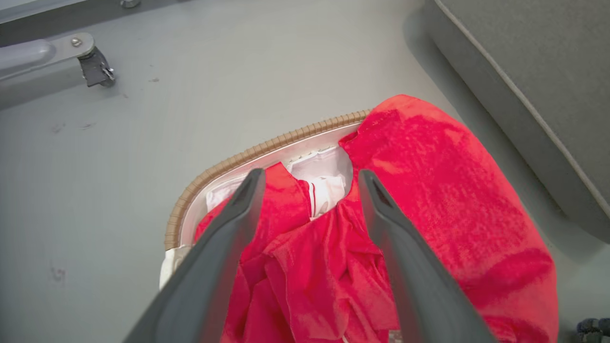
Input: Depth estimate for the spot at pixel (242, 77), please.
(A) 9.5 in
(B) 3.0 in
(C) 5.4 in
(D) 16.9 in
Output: D
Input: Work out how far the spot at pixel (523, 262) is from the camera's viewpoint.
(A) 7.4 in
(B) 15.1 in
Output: A
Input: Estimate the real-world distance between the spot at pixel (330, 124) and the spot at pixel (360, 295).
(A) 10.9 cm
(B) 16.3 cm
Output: B
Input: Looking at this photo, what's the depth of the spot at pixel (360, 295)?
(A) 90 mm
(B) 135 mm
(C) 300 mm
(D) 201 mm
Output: D
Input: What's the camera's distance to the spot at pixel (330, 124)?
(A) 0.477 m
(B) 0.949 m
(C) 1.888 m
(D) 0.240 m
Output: D
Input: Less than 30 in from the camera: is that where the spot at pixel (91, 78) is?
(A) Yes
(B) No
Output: A
